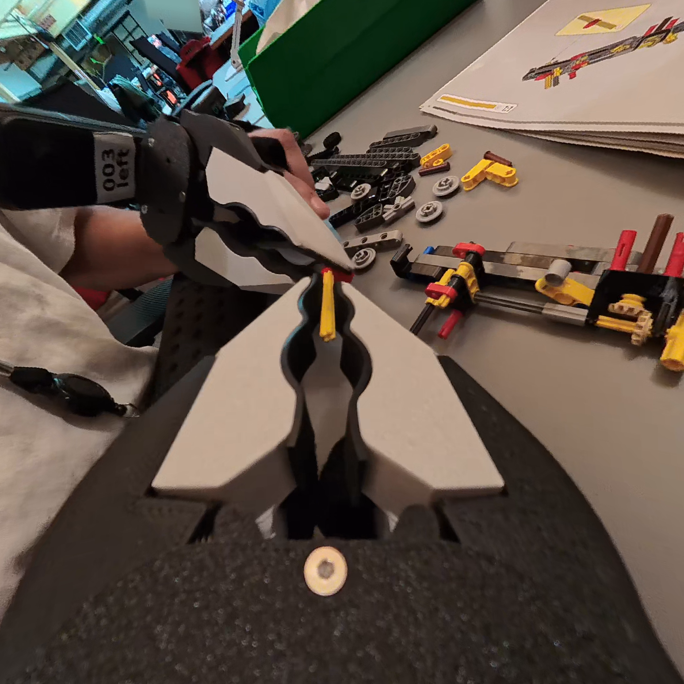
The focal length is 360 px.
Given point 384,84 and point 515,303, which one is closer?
point 515,303

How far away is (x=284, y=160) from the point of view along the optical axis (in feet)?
0.699

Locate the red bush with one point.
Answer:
[339, 274]

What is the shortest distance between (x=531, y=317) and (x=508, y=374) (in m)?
0.031

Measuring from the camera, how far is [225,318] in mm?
269

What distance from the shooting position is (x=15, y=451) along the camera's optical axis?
0.570ft

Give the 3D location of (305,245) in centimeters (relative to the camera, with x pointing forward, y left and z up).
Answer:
(16.3, 1.7, 4.5)

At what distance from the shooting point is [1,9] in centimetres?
417.9

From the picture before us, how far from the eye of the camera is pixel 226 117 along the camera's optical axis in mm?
757

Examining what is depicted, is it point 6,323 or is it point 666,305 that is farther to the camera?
point 6,323

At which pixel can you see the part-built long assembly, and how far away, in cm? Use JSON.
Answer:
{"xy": [574, 287], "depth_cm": 15.0}

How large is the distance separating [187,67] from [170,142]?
10.336 feet

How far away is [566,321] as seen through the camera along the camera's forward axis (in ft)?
0.494

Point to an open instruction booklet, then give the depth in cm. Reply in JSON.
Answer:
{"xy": [643, 62], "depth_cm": 20.2}

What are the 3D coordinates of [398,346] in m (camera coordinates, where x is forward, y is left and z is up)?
(0.100, -0.015, -0.001)

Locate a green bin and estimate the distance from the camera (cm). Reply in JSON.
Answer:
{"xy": [367, 16], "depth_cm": 37.5}

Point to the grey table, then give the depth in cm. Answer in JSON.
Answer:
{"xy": [597, 429], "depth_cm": 13.2}

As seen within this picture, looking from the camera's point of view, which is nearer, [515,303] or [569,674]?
[569,674]

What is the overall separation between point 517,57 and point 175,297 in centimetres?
36.6

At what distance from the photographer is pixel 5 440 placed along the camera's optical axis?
0.173 m

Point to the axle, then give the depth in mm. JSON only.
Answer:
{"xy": [327, 312], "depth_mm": 128}

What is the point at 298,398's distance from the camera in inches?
3.27
